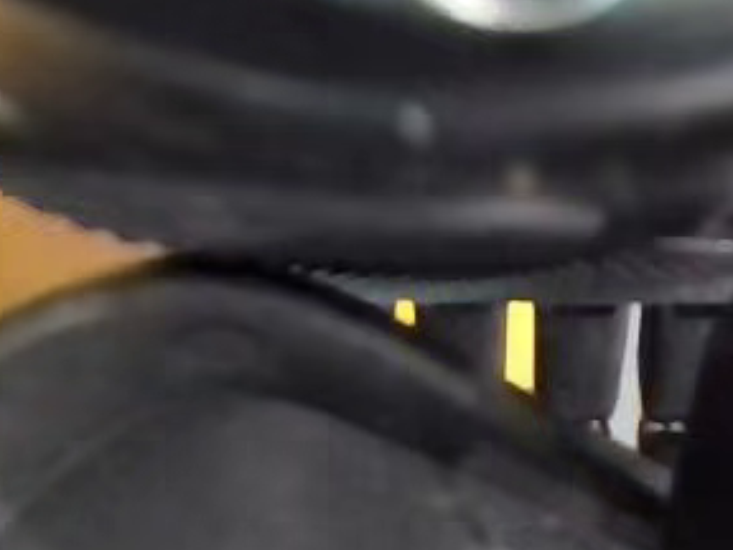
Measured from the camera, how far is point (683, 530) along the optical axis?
0.188 feet

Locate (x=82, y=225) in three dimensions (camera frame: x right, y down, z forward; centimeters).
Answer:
(-2.3, -0.3, 7.3)

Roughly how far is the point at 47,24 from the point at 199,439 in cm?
4.7

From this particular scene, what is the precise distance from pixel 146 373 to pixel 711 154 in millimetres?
61

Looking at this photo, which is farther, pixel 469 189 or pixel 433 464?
pixel 433 464

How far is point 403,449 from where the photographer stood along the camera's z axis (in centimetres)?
8.2

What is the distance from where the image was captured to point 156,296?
0.267ft

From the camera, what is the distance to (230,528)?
0.290 ft

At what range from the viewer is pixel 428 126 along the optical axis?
0.05 m

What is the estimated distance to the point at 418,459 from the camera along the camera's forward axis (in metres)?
0.08

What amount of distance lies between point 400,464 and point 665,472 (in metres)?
0.03

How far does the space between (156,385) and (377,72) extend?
1.95 inches

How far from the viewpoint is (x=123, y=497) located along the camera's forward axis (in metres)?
0.09

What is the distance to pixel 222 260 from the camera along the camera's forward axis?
0.263 ft

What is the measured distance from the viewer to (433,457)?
0.263 feet

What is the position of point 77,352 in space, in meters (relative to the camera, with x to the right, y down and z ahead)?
(-0.029, 0.009, 0.085)

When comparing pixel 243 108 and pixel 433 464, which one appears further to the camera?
pixel 433 464

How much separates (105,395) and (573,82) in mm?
61

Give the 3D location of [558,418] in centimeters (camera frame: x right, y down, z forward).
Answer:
(2.0, 1.5, 7.9)

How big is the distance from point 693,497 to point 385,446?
0.118ft
